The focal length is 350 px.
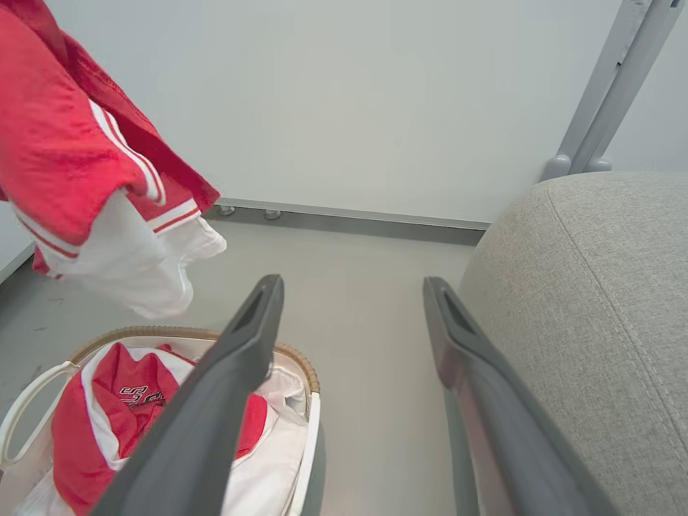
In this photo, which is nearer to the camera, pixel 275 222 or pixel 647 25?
pixel 647 25

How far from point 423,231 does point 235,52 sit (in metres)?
0.521

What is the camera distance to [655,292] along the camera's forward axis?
0.776 feet

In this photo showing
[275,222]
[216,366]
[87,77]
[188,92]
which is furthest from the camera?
[275,222]

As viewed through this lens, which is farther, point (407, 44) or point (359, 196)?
point (359, 196)

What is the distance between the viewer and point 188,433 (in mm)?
61

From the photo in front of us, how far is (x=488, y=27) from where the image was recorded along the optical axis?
1.635ft

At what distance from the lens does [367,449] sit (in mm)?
475

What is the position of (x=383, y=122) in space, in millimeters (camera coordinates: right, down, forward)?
(70, -237, 609)

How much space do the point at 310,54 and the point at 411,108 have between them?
186 millimetres

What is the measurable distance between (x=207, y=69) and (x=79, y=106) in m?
0.485

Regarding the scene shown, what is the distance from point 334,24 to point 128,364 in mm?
541

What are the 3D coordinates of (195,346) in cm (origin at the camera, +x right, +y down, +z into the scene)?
(-18.6, 11.1, 43.7)

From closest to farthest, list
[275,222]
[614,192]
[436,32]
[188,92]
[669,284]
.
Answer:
1. [669,284]
2. [614,192]
3. [436,32]
4. [188,92]
5. [275,222]

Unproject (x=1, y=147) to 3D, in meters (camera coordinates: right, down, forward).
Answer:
(-0.155, -0.050, 0.150)

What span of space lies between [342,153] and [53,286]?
2.032ft

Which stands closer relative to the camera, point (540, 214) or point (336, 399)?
point (540, 214)

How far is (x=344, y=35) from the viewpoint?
1.728 feet

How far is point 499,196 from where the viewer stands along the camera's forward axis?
26.74 inches

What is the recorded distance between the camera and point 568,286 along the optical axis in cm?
27.8

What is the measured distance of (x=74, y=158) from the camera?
162 mm

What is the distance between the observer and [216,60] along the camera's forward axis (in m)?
0.569

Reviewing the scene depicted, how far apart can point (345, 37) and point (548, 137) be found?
1.232ft
